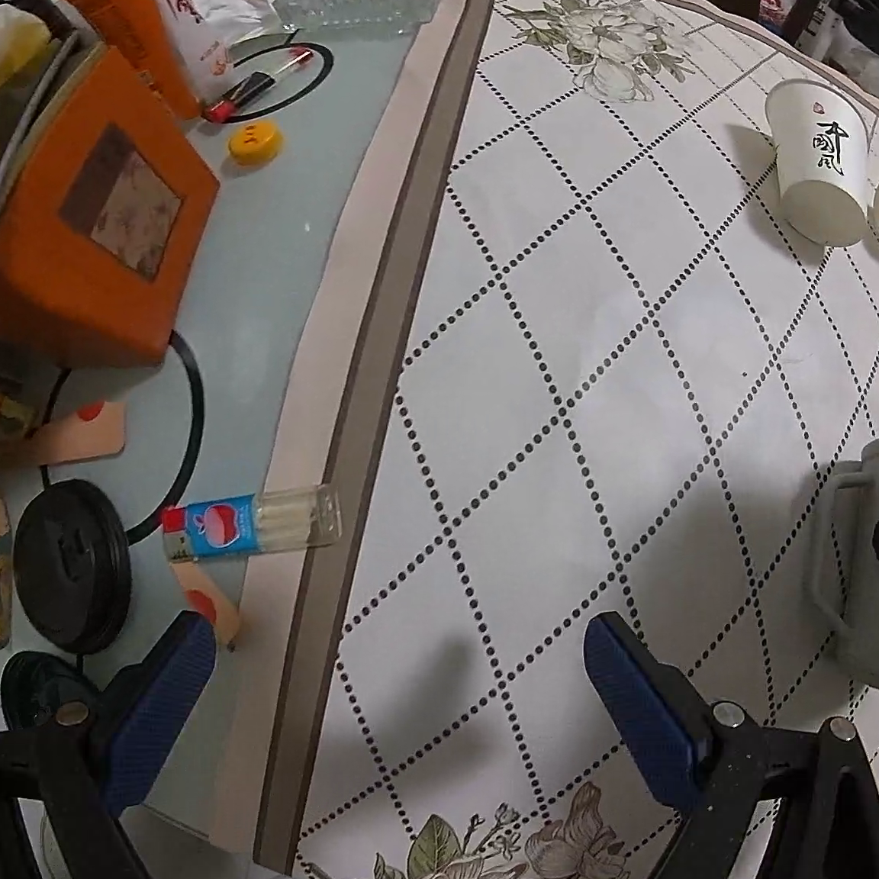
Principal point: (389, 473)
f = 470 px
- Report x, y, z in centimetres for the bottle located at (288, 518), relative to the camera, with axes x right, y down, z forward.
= (-4.3, 1.5, 18.3)
